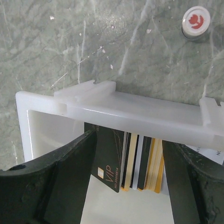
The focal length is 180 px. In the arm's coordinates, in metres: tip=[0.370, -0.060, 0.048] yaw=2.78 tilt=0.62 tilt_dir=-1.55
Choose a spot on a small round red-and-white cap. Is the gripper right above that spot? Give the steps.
Small round red-and-white cap: at (196, 21)
Spot straight below the gripper: (148, 121)
Offset right in the image: about 0.038 m
Offset up in the image: about 0.081 m
Image right, in the arm's axes = (cos(yaw), sin(yaw)) = (cos(2.78), sin(2.78)) = (-0.935, 0.354)
Image up, in the arm's axes = (-sin(yaw), cos(yaw)) = (-0.354, -0.935)
Move = offset right * image right + offset up * image up = 0.038 * (-0.935, 0.354) + 0.081 * (-0.354, -0.935) = (-0.064, -0.062) m
Target = tip + move = (0.370, -0.060) + (-0.064, -0.062) = (0.306, -0.122) m
Distance to move = sqrt((-0.064)^2 + (-0.062)^2) = 0.089 m
Lined up (within 0.02 m)? 0.089 >= 0.02, so no
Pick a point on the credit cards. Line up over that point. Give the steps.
Credit cards: at (137, 161)
Spot straight below the gripper: (148, 121)
Offset right in the image: about -0.005 m
Offset up in the image: about -0.033 m
Image right, in the arm's axes = (cos(yaw), sin(yaw)) = (cos(2.78), sin(2.78)) = (-0.935, 0.354)
Image up, in the arm's axes = (-sin(yaw), cos(yaw)) = (-0.354, -0.935)
Move = offset right * image right + offset up * image up = -0.005 * (-0.935, 0.354) + (-0.033) * (-0.354, -0.935) = (0.016, 0.029) m
Target = tip + move = (0.370, -0.060) + (0.016, 0.029) = (0.386, -0.031) m
Distance to move = sqrt(0.016^2 + 0.029^2) = 0.033 m
Lined up already (within 0.02 m)? 0.033 >= 0.02, so no
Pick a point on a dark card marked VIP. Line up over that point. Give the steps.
Dark card marked VIP: at (108, 161)
Spot straight below the gripper: (148, 121)
Offset right in the image: about -0.034 m
Offset up in the image: about -0.037 m
Image right, in the arm's axes = (cos(yaw), sin(yaw)) = (cos(2.78), sin(2.78)) = (-0.935, 0.354)
Image up, in the arm's axes = (-sin(yaw), cos(yaw)) = (-0.354, -0.935)
Move = offset right * image right + offset up * image up = -0.034 * (-0.935, 0.354) + (-0.037) * (-0.354, -0.935) = (0.045, 0.023) m
Target = tip + move = (0.370, -0.060) + (0.045, 0.023) = (0.415, -0.037) m
Distance to move = sqrt(0.045^2 + 0.023^2) = 0.051 m
Lined up already (within 0.02 m)? 0.051 >= 0.02, so no
